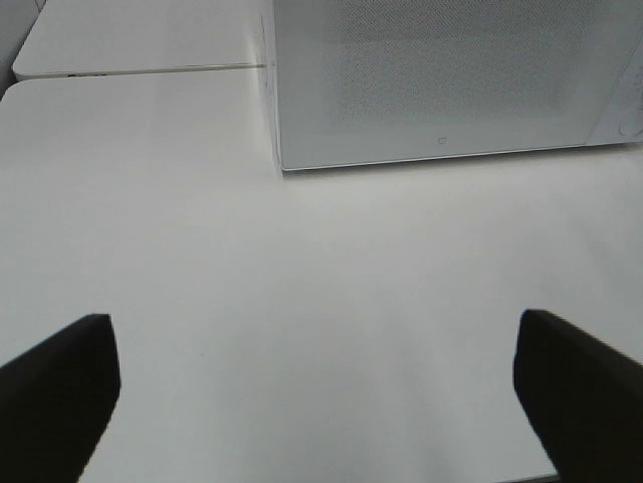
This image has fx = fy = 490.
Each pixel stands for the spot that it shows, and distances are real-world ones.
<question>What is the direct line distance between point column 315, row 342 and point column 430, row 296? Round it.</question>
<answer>4 inches</answer>
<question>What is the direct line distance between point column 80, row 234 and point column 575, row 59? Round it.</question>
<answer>19 inches</answer>
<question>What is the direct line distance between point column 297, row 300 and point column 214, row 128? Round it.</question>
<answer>10 inches</answer>
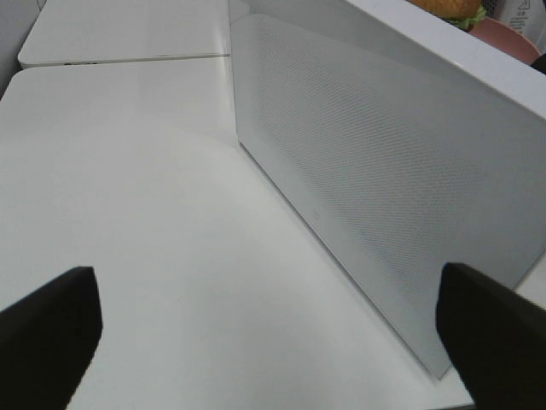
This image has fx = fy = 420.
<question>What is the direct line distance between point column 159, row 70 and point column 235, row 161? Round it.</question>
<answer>9 inches</answer>
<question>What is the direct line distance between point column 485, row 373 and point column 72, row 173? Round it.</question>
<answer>19 inches</answer>
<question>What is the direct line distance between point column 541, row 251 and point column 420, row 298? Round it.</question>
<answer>5 inches</answer>
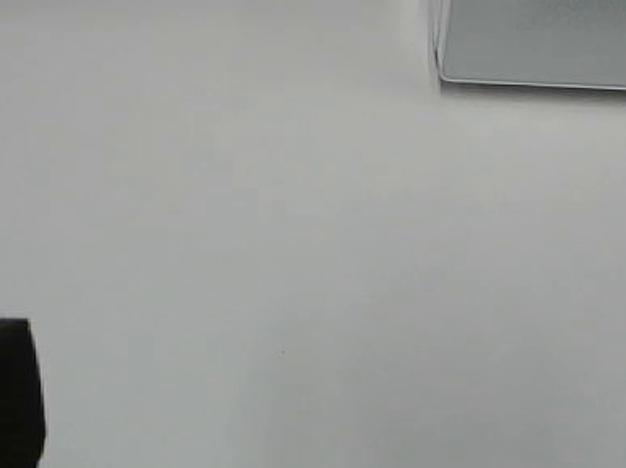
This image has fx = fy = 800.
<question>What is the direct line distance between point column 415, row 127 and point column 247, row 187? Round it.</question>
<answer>4 inches</answer>
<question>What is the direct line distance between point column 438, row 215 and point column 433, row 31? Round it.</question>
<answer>6 inches</answer>
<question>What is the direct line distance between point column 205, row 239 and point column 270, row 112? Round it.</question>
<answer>4 inches</answer>
